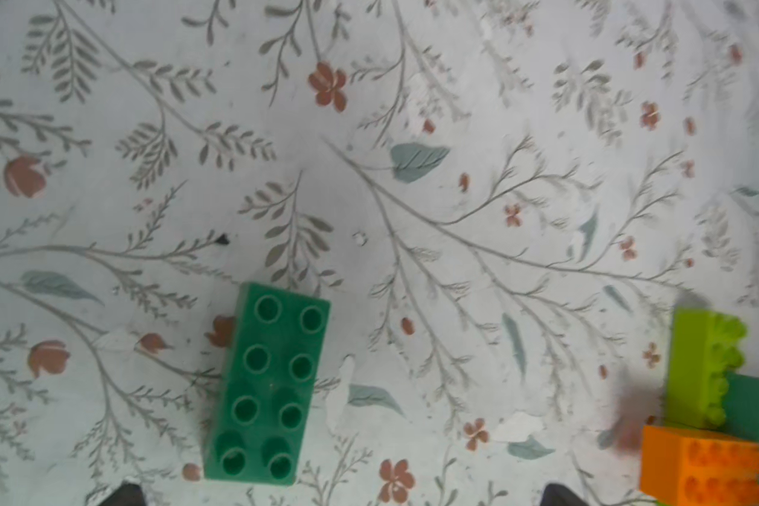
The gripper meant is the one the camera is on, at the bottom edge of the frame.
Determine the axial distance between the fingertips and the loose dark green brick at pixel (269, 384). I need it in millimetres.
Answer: 44
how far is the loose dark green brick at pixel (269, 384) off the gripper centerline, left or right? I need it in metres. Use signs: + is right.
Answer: -0.026
